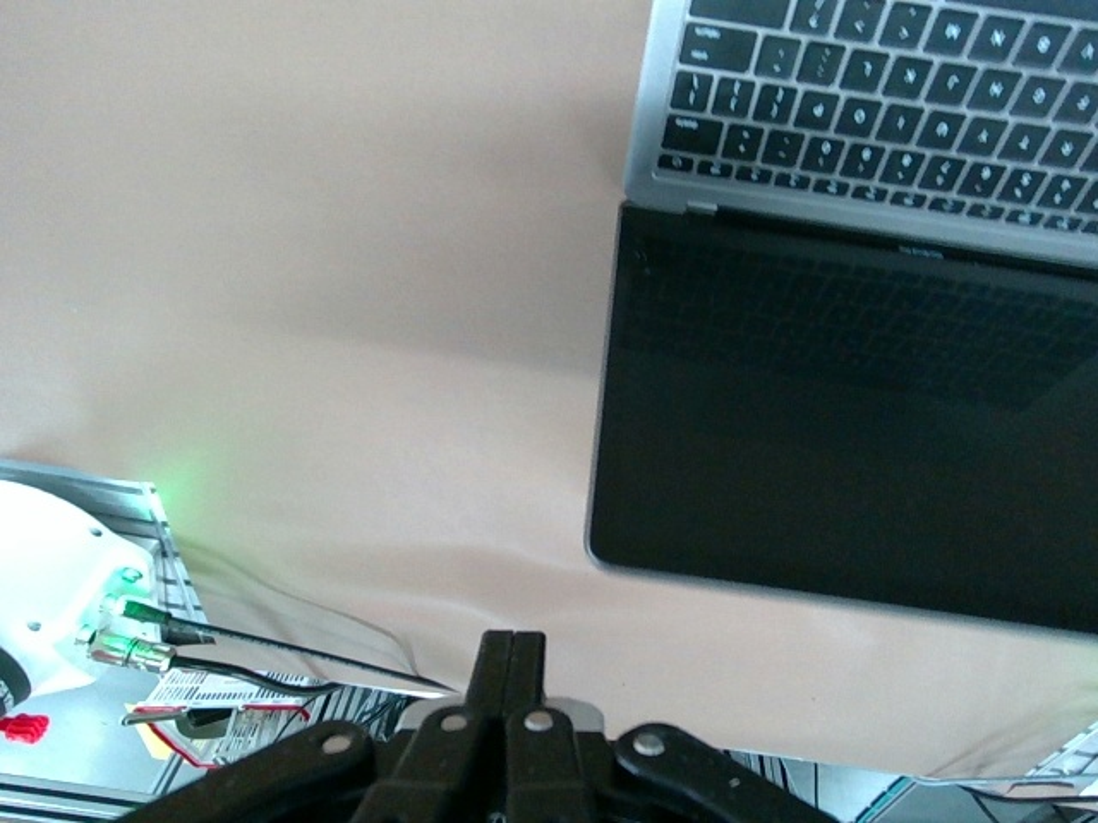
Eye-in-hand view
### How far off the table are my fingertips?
24.5 centimetres

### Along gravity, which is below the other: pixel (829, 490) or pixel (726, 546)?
Pixel (829, 490)

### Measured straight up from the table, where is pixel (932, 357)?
8.4 centimetres

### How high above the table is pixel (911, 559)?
18.6 centimetres

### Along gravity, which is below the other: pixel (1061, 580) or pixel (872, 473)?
Pixel (872, 473)

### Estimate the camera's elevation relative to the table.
33.4 centimetres

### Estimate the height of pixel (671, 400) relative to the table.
13.2 centimetres

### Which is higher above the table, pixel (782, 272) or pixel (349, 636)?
Pixel (782, 272)

